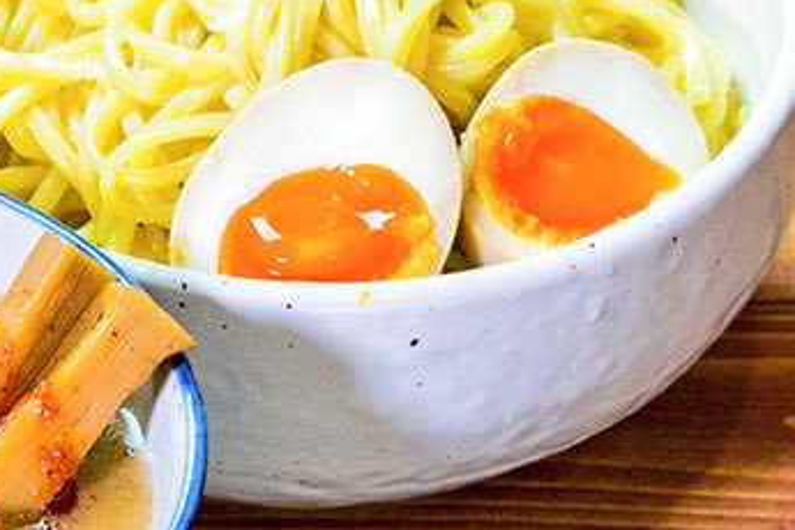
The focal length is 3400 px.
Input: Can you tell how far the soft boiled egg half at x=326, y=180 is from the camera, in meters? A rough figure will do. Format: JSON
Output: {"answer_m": 0.58}
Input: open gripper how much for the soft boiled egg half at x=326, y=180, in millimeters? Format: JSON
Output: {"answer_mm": 37}
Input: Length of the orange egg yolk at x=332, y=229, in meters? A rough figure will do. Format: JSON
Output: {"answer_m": 0.04}
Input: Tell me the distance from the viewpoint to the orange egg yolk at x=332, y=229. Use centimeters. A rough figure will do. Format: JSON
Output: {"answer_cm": 57}
